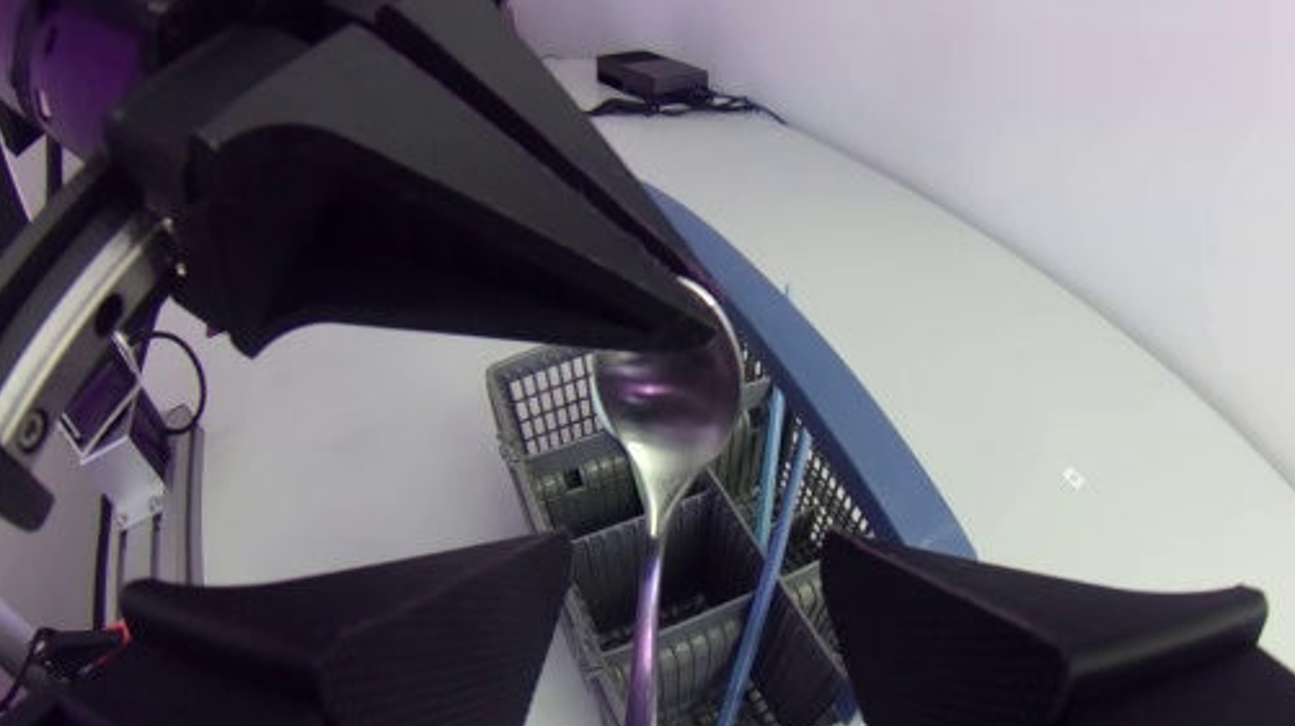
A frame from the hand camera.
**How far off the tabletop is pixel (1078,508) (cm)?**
0.0 centimeters

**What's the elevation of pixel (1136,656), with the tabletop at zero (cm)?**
27.0 centimeters

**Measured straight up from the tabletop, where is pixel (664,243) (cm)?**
26.6 centimeters

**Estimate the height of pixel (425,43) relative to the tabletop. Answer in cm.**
30.1 centimeters

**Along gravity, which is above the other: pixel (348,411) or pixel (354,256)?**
pixel (354,256)

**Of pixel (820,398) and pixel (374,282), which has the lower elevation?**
pixel (820,398)

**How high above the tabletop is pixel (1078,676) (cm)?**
26.8 centimeters

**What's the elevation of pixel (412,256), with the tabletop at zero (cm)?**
26.6 centimeters

